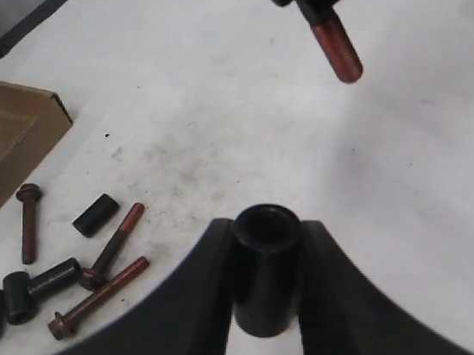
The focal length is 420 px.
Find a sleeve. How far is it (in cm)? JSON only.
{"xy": [266, 289], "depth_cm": 10.6}
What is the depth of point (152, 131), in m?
0.418
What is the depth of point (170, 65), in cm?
48.8
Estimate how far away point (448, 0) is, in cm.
48.1
